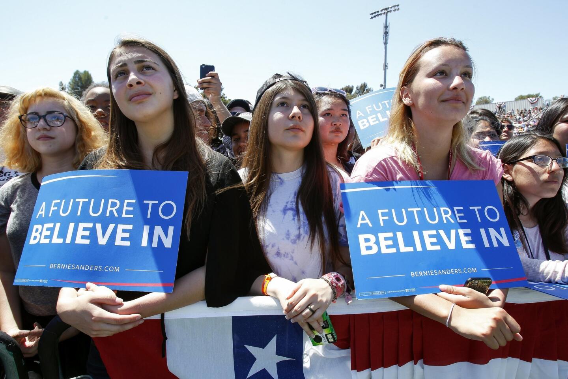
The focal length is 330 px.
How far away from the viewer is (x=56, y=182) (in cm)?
175

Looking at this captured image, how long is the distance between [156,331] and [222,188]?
2.45ft

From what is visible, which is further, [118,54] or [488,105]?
[488,105]

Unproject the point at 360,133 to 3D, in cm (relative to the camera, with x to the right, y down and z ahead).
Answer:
(83, -61, 365)

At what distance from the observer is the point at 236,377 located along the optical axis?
5.23 feet

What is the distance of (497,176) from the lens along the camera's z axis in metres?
1.92

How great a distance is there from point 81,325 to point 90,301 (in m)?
0.12

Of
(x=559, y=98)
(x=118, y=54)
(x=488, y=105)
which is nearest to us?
(x=118, y=54)

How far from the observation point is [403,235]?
161 cm

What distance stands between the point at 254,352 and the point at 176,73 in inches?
59.8

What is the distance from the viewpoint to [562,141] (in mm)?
3139

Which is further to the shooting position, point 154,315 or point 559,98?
point 559,98

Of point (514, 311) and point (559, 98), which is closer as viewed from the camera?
point (514, 311)

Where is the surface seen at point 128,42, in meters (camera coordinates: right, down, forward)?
(-0.83, -0.78, 1.78)

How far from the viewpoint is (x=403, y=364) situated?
5.25ft

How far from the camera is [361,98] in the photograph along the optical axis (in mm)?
3844

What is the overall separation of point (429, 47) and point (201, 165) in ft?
4.69

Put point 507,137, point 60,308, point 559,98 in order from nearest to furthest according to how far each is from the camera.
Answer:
point 60,308 < point 559,98 < point 507,137

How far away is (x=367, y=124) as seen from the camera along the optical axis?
370 cm

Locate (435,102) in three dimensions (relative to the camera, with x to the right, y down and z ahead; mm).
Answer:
(805, -465, 1778)

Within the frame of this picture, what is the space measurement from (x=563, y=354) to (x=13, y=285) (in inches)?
124

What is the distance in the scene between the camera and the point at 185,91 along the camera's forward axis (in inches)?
75.7

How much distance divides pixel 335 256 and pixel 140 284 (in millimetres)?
975
